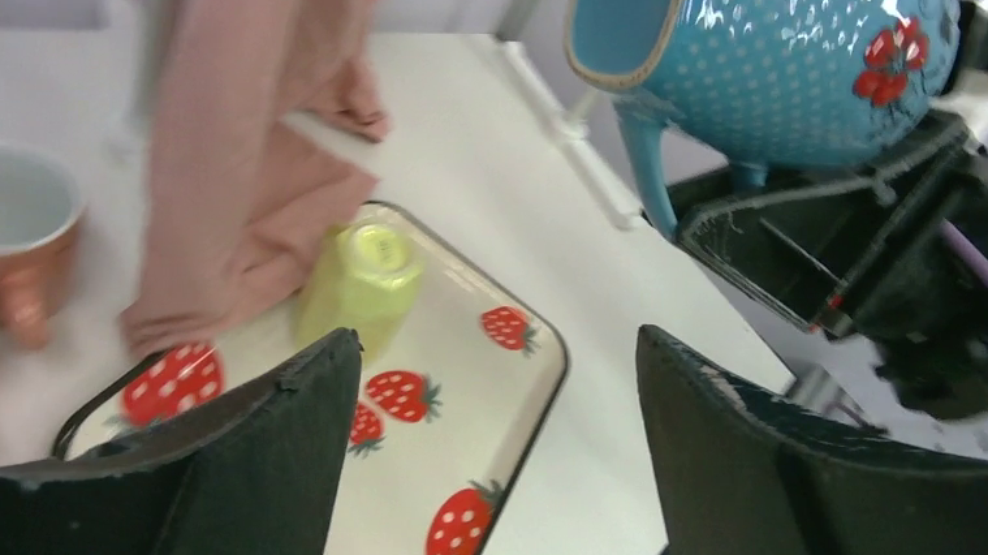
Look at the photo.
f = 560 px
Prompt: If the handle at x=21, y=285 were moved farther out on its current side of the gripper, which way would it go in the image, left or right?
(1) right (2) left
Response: 2

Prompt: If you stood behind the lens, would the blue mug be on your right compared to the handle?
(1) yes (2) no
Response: 1

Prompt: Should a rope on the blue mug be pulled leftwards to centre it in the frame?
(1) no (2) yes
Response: 2

